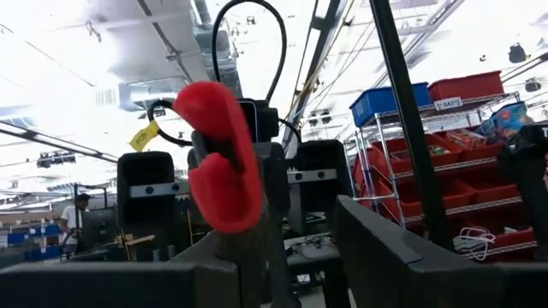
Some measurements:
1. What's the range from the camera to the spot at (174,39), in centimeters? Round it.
309 centimeters
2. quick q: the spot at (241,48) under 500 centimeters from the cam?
yes
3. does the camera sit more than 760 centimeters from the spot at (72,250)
no
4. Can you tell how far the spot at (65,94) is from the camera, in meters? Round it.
3.48 meters
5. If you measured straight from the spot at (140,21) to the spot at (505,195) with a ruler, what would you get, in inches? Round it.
140 inches
